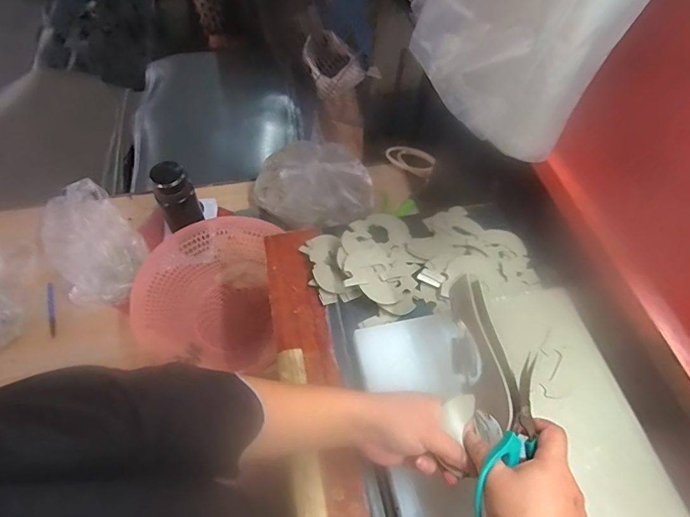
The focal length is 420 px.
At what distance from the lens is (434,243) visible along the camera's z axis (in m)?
0.640

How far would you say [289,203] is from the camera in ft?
2.982

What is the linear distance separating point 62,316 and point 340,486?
2.233 feet

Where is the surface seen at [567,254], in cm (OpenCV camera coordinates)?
(34.1, -0.7, 65.9)

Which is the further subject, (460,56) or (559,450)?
(460,56)

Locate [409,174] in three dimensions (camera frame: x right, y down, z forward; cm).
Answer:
(16.7, -22.0, 110.2)

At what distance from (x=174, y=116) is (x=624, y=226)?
143.9 cm

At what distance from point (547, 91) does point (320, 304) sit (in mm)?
366

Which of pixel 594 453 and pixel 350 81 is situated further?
pixel 350 81

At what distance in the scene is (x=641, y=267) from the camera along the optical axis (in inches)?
19.83

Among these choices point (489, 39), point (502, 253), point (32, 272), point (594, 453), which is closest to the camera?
point (489, 39)

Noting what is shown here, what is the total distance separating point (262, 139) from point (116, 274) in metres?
0.832

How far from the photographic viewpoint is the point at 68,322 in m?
0.816

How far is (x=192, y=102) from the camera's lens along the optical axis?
1513 mm

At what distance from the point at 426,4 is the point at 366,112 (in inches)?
55.85

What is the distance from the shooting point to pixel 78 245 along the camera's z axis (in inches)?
32.86

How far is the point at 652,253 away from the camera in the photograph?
0.495 metres

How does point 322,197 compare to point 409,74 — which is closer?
point 322,197

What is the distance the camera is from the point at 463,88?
0.432 metres

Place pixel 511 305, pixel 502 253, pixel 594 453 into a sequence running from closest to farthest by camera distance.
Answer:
pixel 594 453 → pixel 511 305 → pixel 502 253

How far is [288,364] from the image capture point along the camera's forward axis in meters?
0.519

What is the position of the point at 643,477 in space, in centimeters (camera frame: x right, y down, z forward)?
(30.8, 22.7, 44.7)

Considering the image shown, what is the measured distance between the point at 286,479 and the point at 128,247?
64.2cm
